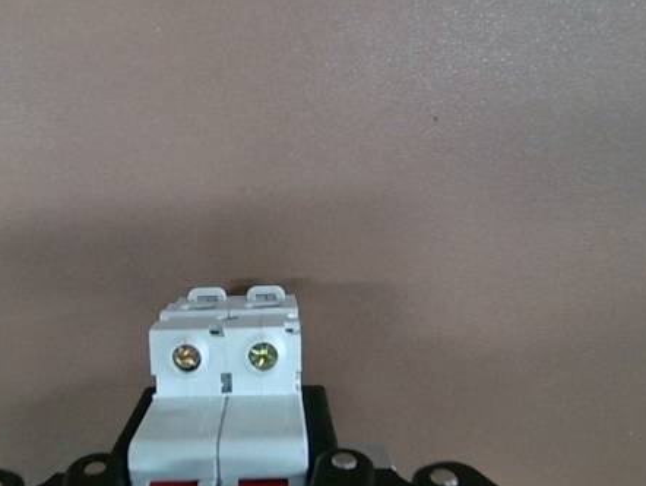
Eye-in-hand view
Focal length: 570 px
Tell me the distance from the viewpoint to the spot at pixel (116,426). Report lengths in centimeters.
18.7 cm.
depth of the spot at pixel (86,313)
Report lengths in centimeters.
17.9 cm.
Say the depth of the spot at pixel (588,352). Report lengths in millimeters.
182 mm.
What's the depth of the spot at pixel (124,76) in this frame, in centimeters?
16.5 cm.
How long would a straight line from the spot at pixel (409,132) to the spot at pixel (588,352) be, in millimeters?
87 mm.
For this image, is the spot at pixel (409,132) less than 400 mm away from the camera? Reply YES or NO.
YES.
